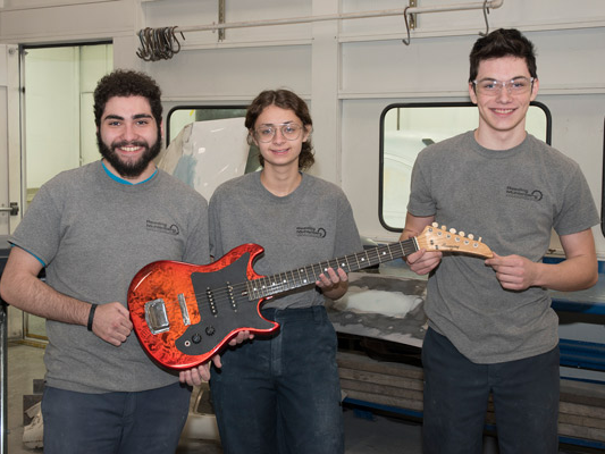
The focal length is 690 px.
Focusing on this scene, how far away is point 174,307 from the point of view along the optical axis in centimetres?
240

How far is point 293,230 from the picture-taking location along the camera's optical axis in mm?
2541

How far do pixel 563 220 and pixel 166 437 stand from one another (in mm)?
1529

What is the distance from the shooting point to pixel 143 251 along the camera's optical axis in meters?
2.26

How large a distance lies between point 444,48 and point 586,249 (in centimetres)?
288

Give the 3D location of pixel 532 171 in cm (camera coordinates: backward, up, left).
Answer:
(-228, 18, -76)

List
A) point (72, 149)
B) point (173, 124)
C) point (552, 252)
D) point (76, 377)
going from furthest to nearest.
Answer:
point (72, 149) > point (173, 124) > point (552, 252) > point (76, 377)

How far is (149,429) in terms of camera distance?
7.47ft

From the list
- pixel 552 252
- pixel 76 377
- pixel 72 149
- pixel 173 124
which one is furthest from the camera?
pixel 72 149

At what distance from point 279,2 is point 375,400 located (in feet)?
10.5

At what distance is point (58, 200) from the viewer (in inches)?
86.5

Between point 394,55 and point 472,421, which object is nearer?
point 472,421

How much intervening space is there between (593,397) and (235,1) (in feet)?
13.3

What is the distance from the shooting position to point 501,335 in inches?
88.9

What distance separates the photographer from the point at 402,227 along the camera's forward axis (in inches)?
207

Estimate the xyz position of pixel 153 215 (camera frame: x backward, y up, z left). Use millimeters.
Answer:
(-2284, 40, 496)

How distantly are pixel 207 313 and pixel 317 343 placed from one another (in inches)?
16.5

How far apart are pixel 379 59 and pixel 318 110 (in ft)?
2.01

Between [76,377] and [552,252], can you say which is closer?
[76,377]

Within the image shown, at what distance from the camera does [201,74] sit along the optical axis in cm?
594

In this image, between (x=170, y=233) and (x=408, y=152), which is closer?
(x=170, y=233)

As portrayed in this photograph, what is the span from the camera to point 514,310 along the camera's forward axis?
2.28m

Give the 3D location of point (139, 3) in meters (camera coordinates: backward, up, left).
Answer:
(-6.08, 1.98, 1.45)
